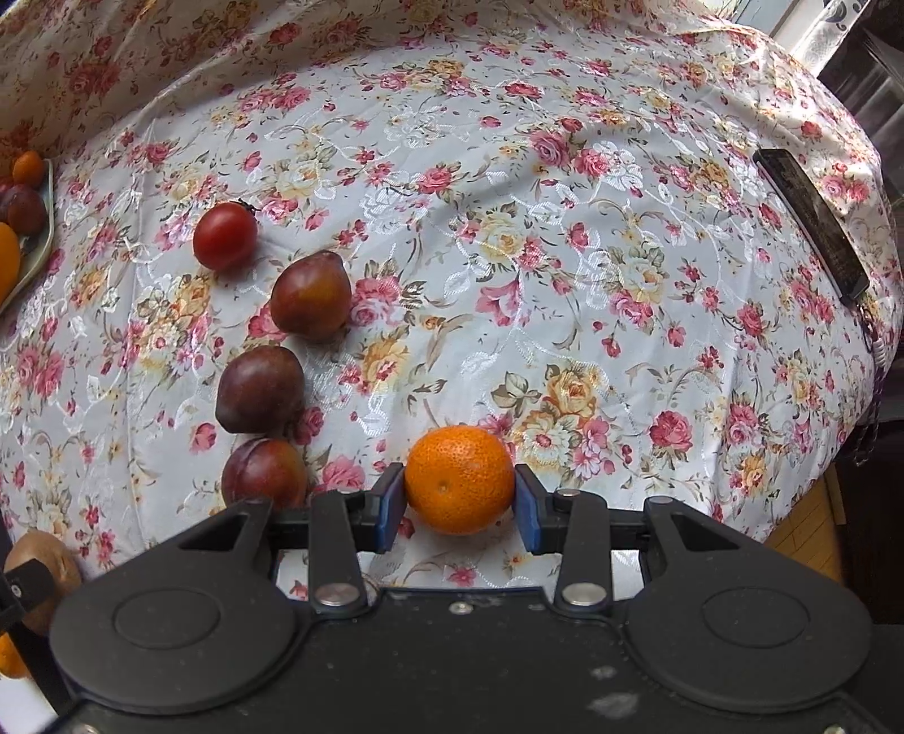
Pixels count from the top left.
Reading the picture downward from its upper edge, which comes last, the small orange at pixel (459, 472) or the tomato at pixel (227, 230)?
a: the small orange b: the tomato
a
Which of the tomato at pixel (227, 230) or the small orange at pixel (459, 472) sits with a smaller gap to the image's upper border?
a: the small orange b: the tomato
b
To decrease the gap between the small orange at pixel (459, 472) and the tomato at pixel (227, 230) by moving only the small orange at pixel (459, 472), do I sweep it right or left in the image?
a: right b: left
b
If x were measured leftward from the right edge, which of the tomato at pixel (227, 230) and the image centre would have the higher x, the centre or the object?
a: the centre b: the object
b
